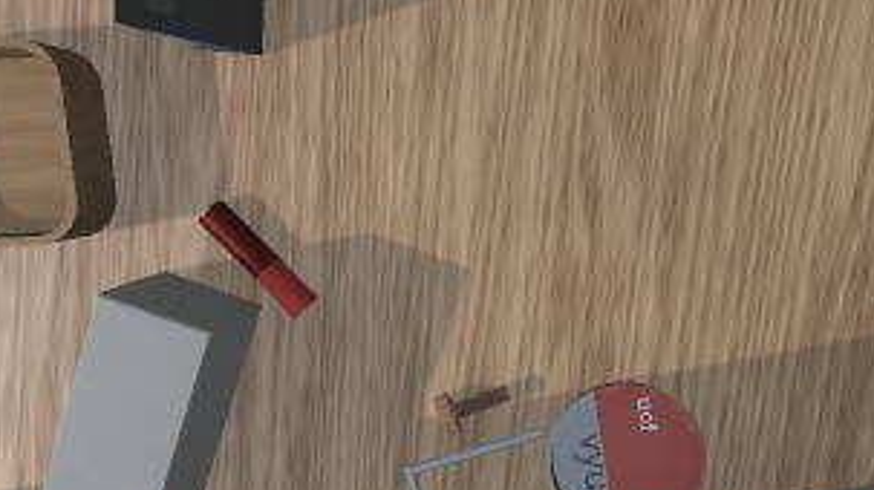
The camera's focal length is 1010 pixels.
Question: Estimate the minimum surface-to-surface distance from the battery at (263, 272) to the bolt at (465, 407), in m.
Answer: 0.050

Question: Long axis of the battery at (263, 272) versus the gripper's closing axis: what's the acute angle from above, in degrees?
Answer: 46

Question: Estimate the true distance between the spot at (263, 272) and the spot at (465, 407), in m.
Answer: 0.078

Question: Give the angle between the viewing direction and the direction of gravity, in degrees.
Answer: 7

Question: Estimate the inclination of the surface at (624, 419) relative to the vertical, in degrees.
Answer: 90

